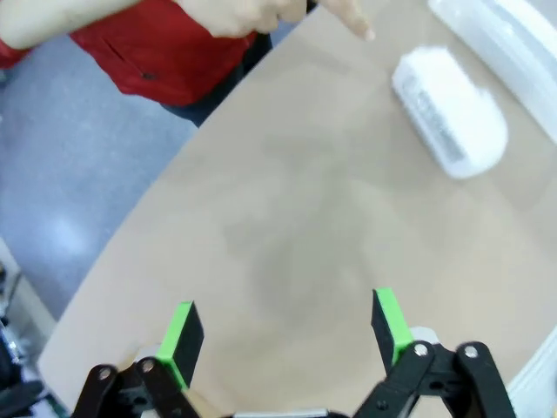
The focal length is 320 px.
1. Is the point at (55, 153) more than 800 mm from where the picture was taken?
Yes.
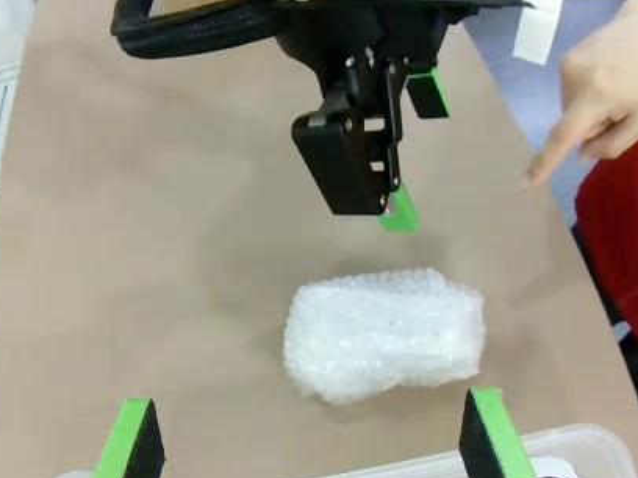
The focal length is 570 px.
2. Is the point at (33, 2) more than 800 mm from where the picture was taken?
Yes.
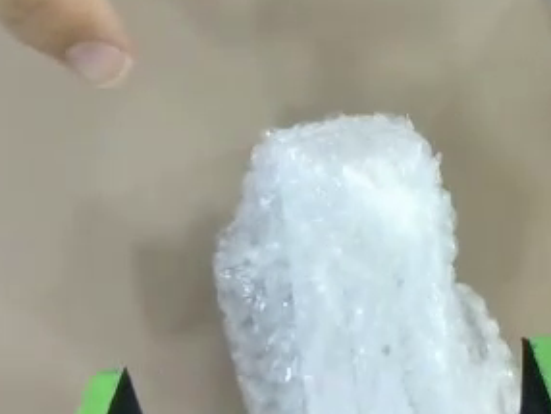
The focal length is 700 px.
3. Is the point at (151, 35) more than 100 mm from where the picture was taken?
Yes.
